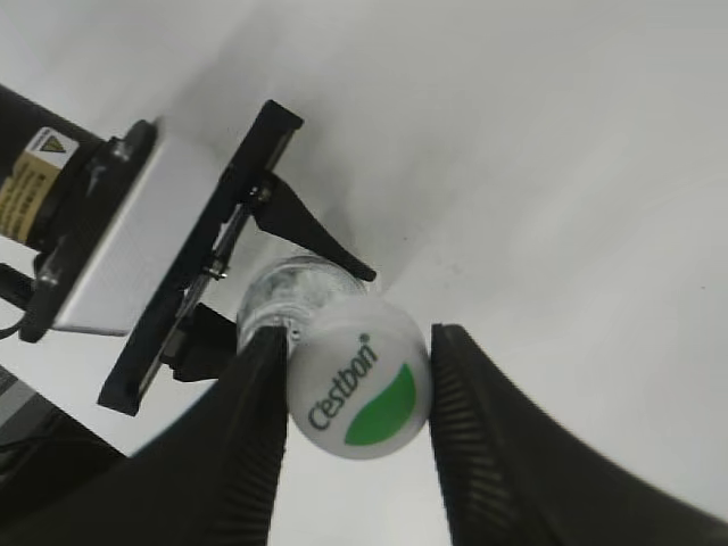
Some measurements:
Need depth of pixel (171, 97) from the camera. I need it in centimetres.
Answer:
About 34.9 cm.
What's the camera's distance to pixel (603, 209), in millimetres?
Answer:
Roughly 350 mm from the viewpoint.
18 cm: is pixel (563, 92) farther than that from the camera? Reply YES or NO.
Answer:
YES
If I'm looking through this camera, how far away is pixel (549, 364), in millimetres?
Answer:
Roughly 357 mm.
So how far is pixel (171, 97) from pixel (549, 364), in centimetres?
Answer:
Roughly 29.2 cm.
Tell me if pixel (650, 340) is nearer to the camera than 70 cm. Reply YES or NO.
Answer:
YES
